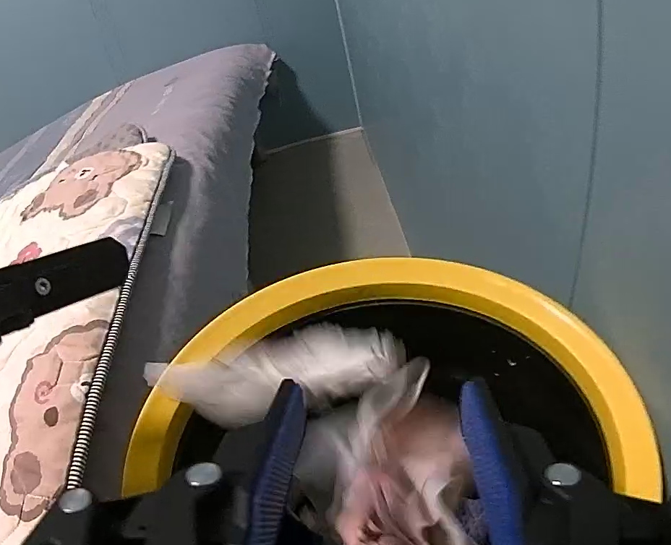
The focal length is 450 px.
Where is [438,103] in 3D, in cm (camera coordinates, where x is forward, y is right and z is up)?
(47.2, 11.4, 19.3)

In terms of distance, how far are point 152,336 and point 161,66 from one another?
1427mm

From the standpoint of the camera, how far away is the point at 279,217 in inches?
54.67

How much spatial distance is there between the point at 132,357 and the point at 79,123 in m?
1.190

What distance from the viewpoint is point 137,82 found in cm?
139.0

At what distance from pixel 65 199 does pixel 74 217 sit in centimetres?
8.1

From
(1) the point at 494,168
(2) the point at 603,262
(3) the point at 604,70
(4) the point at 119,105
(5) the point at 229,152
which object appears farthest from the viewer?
(4) the point at 119,105

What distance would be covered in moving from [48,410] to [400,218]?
38.28 inches

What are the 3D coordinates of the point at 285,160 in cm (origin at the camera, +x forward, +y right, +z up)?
(166.1, -19.4, 42.8)

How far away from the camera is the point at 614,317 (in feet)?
0.672

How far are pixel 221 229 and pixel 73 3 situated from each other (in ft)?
4.545

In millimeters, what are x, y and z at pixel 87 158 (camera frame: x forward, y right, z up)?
(666, -434, 194)

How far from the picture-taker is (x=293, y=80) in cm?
156.7

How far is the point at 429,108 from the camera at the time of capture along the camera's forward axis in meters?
0.523

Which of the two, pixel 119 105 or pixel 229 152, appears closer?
pixel 229 152

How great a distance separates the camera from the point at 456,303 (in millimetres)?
270

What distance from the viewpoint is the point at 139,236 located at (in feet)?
1.572

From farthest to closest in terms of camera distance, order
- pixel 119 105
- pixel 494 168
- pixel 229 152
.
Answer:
pixel 119 105, pixel 229 152, pixel 494 168

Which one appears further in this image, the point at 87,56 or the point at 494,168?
the point at 87,56

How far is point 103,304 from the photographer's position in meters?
0.388

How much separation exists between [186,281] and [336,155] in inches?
46.82

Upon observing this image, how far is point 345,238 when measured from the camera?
1.222 metres

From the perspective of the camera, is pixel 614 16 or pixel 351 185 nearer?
pixel 614 16
